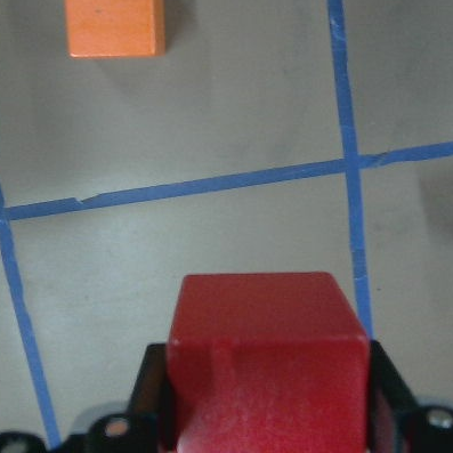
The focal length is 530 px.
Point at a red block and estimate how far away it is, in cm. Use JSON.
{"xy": [269, 349], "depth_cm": 13.2}
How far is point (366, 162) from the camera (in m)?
0.36
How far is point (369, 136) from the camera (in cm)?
35.6
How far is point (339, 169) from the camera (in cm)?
36.1
